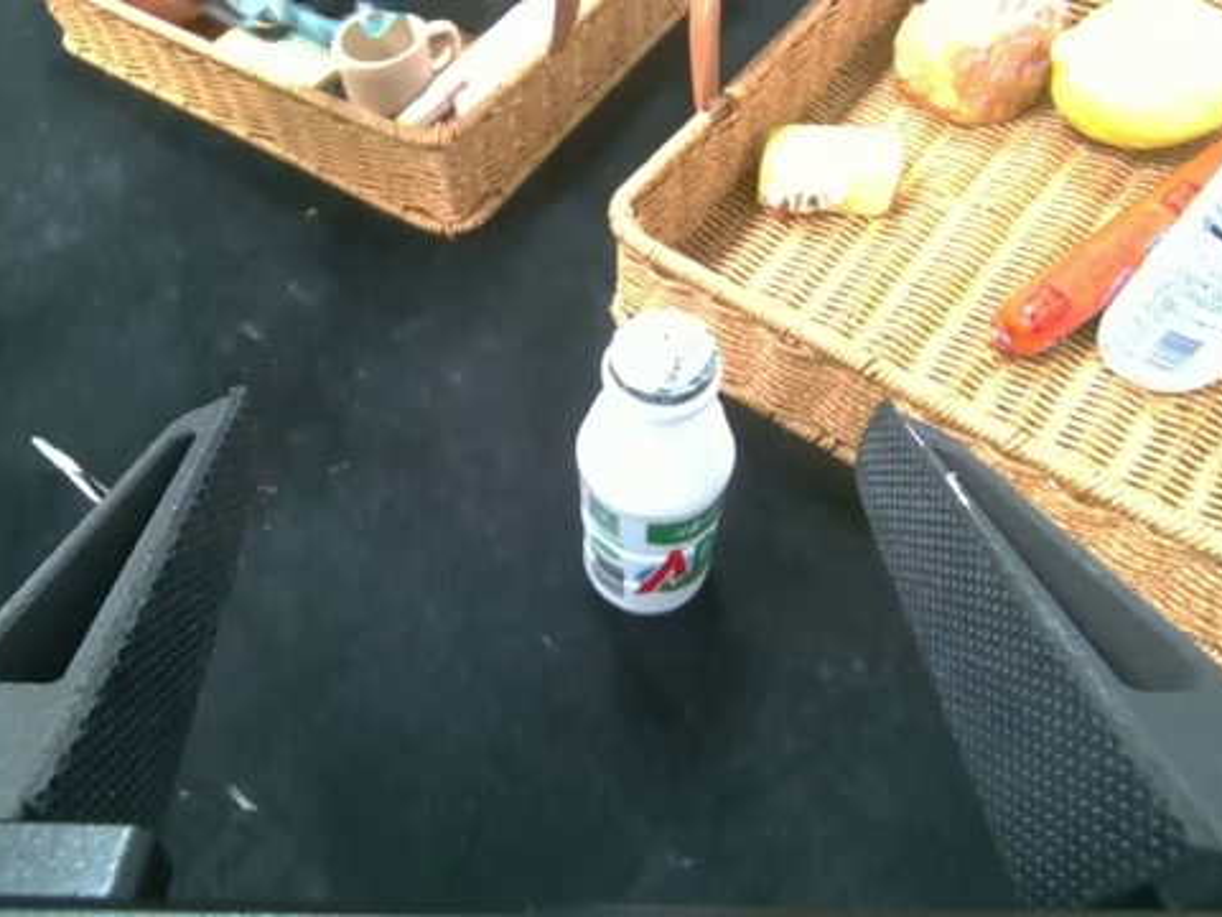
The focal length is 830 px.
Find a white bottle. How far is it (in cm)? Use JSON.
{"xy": [658, 441], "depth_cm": 24.4}
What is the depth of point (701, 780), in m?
0.308
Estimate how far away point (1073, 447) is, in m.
0.346
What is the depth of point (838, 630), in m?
0.327
